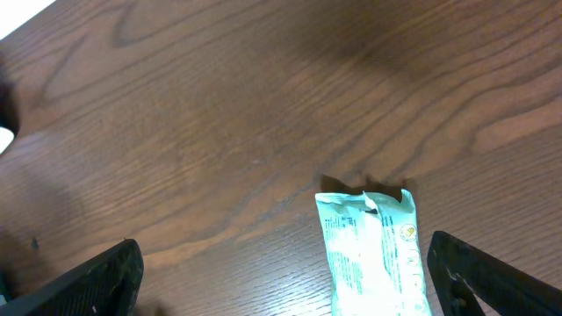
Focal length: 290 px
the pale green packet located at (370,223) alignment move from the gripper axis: right 2.8 inches, then down 2.6 inches
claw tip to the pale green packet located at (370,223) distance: 5.7 inches
